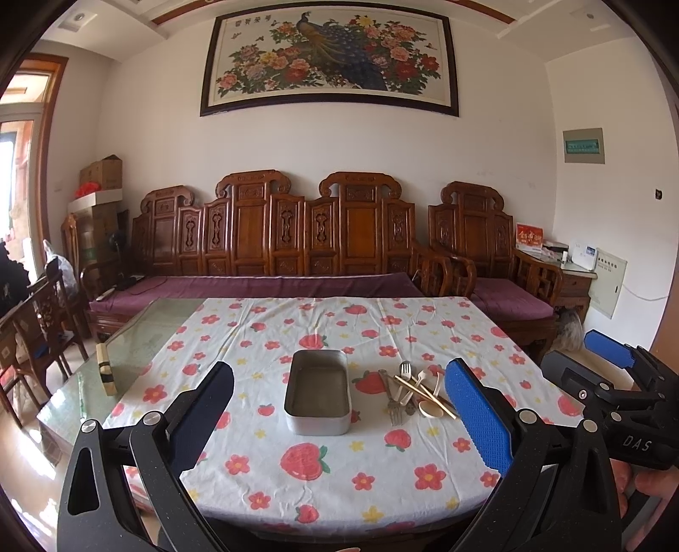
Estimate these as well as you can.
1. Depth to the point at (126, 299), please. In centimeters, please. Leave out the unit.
116.5
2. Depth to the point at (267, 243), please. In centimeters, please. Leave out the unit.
159.7
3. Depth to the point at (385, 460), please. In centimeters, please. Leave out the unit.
37.2
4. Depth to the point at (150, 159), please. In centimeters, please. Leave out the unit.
145.2
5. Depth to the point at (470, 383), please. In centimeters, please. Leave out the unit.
9.0
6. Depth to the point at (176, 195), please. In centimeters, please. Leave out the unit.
152.2
